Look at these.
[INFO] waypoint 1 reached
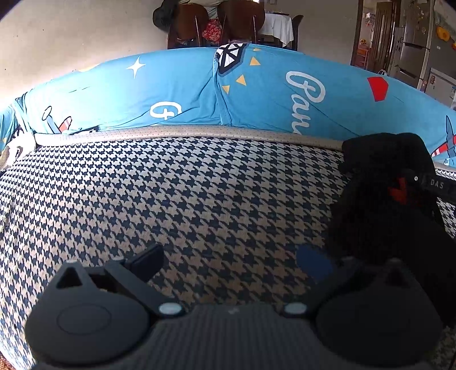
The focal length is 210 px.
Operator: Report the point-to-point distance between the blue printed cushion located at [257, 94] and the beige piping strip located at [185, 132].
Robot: 15.9 centimeters
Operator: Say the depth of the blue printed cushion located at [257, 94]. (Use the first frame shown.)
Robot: 37.4 centimeters
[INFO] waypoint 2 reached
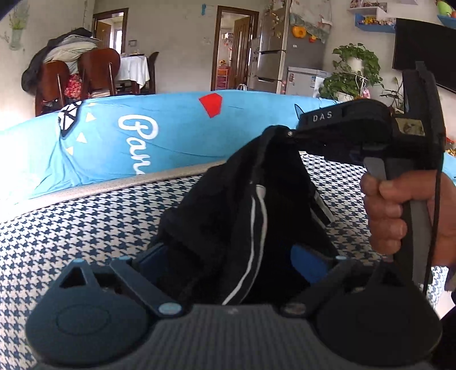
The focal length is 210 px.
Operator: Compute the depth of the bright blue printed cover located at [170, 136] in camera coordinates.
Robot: 42.8 centimeters
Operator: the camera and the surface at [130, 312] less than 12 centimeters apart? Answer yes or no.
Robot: Yes
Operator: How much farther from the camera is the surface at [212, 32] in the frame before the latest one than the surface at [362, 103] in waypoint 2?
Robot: 113.7 centimeters
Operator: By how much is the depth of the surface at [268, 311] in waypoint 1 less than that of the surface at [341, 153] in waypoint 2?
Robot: 13.7 centimeters
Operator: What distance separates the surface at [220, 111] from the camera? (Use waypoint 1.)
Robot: 39.4 centimeters
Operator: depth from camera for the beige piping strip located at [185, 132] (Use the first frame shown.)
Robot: 40.1 centimeters
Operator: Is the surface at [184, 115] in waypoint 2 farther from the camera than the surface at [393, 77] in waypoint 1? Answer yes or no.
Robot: No
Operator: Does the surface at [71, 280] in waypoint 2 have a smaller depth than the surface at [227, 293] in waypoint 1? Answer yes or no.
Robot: Yes
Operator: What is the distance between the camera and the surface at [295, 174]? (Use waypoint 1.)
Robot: 32.6 centimeters
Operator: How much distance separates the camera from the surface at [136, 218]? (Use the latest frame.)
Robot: 31.8 centimeters
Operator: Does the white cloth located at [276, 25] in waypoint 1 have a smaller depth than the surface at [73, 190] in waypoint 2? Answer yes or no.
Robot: No
